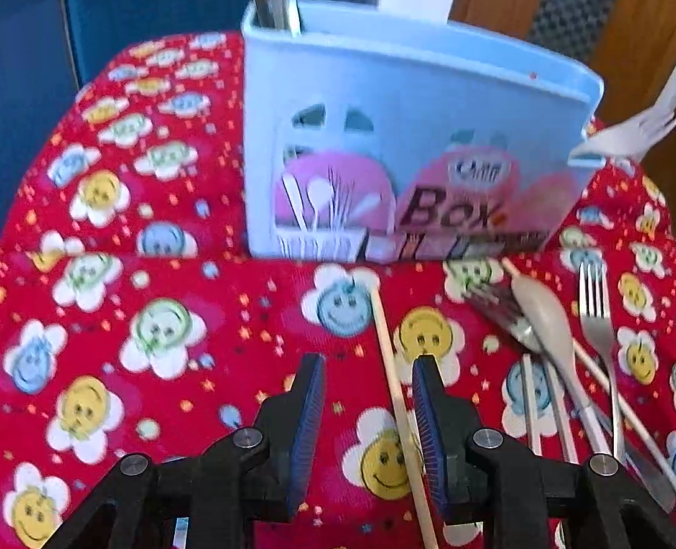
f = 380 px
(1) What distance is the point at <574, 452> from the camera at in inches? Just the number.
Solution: 5.4
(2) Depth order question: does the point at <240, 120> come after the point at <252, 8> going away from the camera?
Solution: yes
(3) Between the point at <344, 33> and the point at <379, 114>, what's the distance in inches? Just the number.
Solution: 2.5
